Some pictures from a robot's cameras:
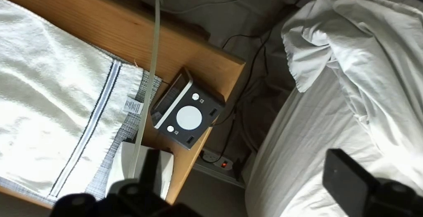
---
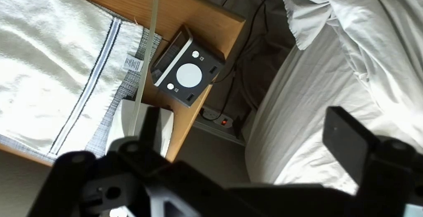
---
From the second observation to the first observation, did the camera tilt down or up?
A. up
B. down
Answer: A.
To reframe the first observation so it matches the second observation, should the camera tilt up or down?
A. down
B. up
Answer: A.
